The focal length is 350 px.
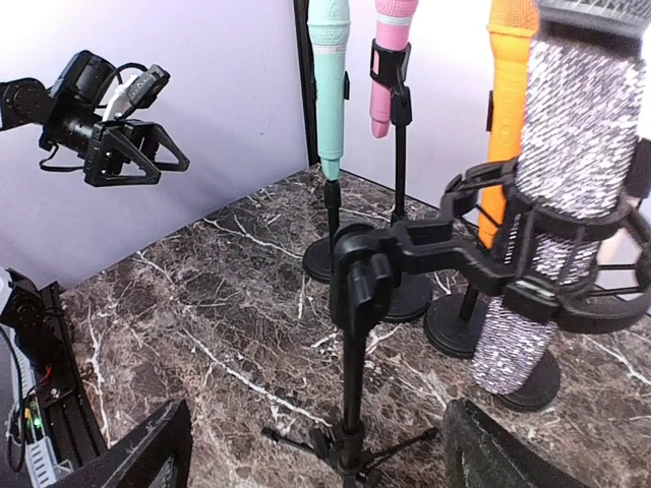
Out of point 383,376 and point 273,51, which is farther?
point 273,51

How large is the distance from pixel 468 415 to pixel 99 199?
0.714 meters

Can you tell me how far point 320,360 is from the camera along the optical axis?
1.415 ft

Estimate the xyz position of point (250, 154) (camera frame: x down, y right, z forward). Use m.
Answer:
(-0.217, -0.156, 0.809)

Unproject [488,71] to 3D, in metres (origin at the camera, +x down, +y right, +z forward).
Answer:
(-0.294, 0.294, 0.493)

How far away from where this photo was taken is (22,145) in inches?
17.76

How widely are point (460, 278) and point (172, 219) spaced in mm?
600

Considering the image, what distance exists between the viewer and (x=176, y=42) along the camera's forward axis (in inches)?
22.42

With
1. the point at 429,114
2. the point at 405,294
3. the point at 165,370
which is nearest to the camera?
the point at 165,370

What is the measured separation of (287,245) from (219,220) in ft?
0.600

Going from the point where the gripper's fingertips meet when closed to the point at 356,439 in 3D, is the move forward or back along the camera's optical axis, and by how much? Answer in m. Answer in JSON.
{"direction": "forward", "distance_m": 0.111}

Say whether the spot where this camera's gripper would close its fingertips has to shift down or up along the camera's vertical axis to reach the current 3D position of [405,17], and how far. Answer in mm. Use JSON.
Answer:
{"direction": "up", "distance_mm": 267}

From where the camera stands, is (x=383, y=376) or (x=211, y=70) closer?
(x=383, y=376)

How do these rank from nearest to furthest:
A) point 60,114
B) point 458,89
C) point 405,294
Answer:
point 60,114
point 405,294
point 458,89

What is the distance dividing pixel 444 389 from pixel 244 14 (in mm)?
785

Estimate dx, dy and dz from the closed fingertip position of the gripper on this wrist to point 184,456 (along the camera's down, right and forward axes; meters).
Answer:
(0.013, -0.041, -0.005)

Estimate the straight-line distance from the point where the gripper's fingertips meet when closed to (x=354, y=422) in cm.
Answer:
11.4

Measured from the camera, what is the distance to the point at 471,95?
0.541 metres

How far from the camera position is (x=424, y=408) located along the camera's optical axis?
14.22 inches

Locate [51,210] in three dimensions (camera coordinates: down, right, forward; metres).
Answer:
(-0.065, -0.507, 0.535)

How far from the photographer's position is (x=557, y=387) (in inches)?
13.14

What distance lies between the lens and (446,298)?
474mm

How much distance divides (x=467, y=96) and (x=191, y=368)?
628mm

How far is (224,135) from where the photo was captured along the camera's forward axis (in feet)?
2.428

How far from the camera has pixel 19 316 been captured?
1.135ft

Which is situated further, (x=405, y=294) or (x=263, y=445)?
(x=405, y=294)

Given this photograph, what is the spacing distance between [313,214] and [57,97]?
512mm
